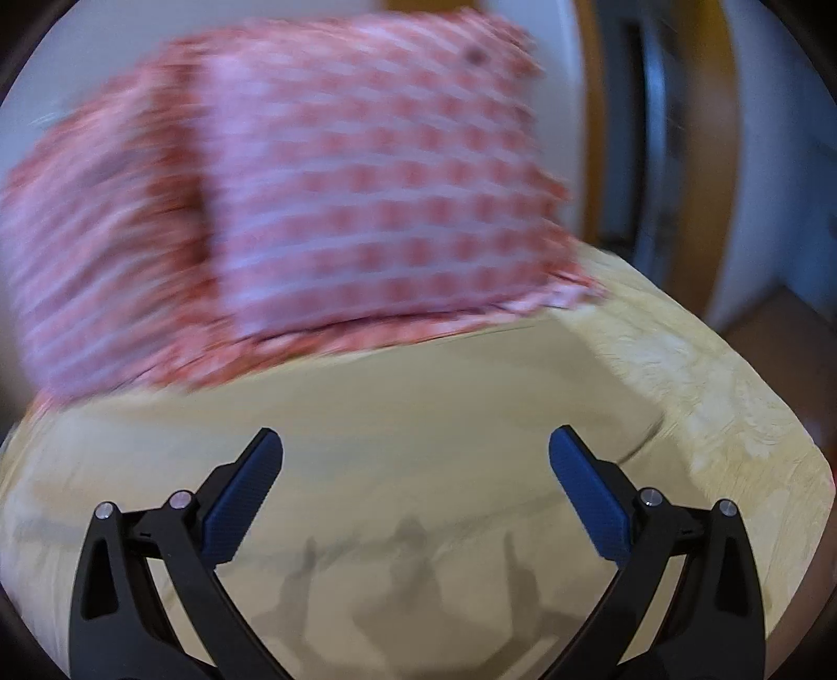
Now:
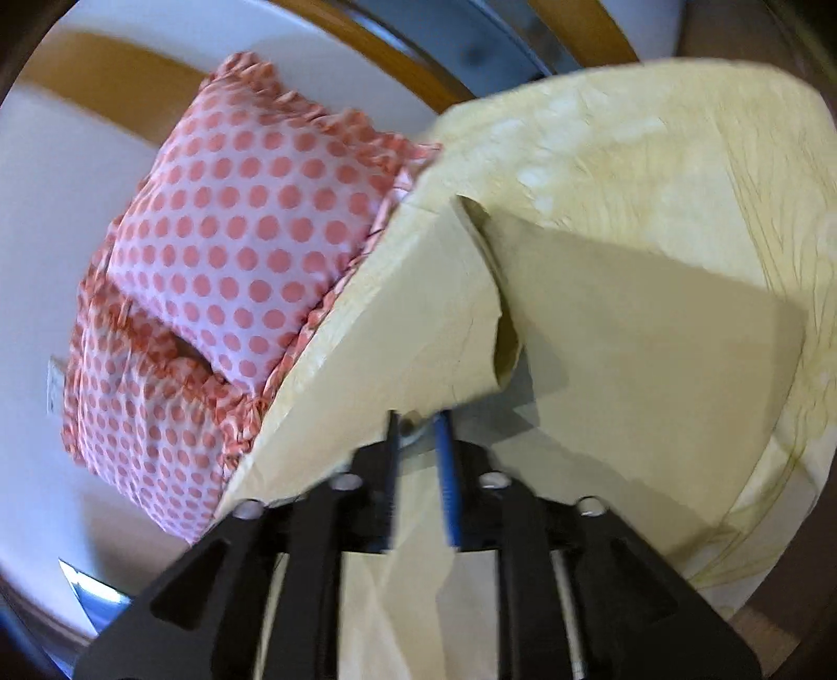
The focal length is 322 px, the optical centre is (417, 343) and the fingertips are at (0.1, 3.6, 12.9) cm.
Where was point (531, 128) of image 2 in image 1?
[697, 373]
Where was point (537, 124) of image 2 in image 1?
[705, 377]
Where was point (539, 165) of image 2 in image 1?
[700, 418]
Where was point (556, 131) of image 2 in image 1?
[714, 398]
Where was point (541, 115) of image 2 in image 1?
[708, 369]
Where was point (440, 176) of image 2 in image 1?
[603, 325]
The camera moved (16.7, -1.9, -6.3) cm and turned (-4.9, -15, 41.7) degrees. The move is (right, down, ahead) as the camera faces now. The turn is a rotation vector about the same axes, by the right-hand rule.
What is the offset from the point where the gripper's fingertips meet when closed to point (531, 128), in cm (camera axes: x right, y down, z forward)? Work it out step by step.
Same point in image 1: (697, 373)
Lens distortion: too large to triangulate
Estimated depth ~ 20.6 cm
Right of the camera ~ 9.2 cm
Down from the camera ~ -17.4 cm
Offset = (right, down, depth) - fingertips = (9.2, -17.4, 20.6) - (0.1, 3.6, 12.9) = (9.1, -21.0, 7.7) cm
Would closing now pinch that exact spot? no
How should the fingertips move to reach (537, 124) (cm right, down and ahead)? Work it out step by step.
Same point in image 1: (705, 377)
Lens distortion: too large to triangulate
Estimated depth ~ 20.3 cm
Right of the camera ~ 9.7 cm
Down from the camera ~ -17.7 cm
Offset = (right, down, depth) - fingertips = (9.7, -17.7, 20.3) - (0.1, 3.6, 12.9) = (9.6, -21.3, 7.4) cm
Would closing now pinch that exact spot? no
